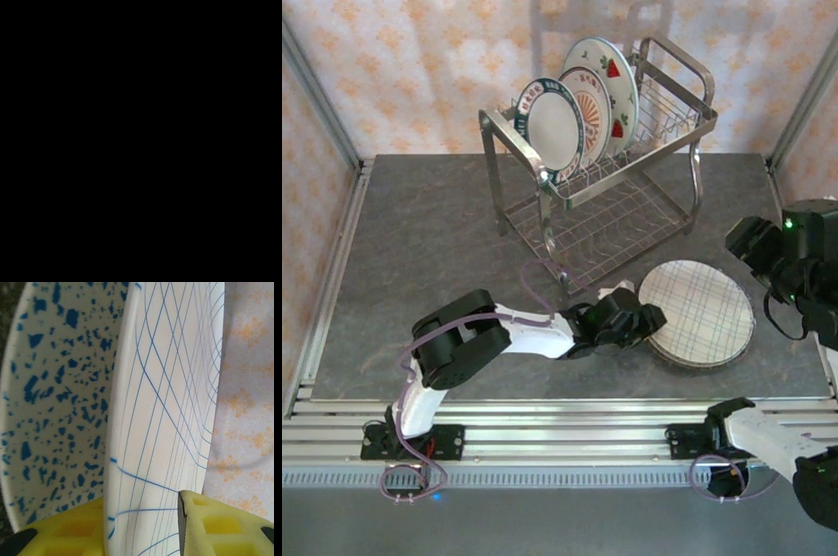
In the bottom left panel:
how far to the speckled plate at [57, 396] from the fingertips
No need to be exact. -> 2 inches
